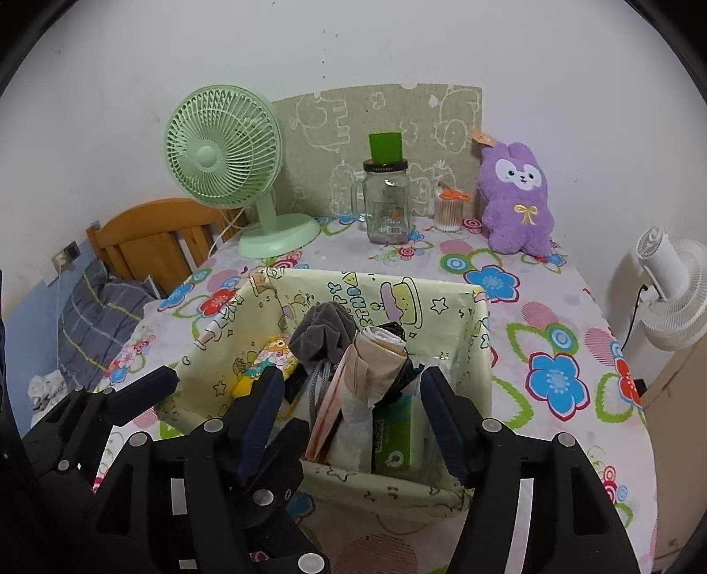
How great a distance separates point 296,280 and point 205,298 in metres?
0.256

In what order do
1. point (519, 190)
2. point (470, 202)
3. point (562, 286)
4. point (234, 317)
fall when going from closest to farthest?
point (234, 317) → point (562, 286) → point (519, 190) → point (470, 202)

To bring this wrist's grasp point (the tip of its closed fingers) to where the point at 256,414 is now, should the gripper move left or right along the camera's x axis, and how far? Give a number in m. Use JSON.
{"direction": "left", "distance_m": 0.033}

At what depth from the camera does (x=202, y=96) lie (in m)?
0.263

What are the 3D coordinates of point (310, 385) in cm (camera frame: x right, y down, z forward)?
(-2.8, 5.7, 18.1)

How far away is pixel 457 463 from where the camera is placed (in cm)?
6.6

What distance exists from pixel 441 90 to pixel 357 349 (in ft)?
1.659

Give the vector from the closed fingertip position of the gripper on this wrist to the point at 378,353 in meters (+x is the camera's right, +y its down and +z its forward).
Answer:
(0.012, -0.011, 0.006)

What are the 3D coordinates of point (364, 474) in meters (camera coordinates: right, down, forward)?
(0.006, 0.074, 0.101)

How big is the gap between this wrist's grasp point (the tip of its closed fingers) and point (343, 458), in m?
0.051

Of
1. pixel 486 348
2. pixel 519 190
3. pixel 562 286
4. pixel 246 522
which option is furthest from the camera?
pixel 519 190

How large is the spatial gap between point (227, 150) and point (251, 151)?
36 mm

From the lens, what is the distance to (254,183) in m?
0.372

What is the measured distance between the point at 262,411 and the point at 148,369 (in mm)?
320

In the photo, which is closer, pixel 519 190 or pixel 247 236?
pixel 519 190

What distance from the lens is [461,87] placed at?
0.356 meters

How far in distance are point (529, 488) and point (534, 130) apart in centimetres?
57.4

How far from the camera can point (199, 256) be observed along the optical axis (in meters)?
0.723

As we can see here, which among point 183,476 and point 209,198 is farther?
point 209,198

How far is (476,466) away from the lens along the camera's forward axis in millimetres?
60

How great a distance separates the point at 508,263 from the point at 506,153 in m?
0.210

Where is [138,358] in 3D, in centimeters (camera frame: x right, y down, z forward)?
(-31.4, 8.3, 30.3)

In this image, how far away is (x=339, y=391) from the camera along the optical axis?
5.92 inches

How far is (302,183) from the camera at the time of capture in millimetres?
560

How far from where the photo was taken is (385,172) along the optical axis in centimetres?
37.7

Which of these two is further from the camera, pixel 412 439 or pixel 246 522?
pixel 412 439

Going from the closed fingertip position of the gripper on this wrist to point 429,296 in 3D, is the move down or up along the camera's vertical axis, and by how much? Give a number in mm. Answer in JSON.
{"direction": "up", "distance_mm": 41}
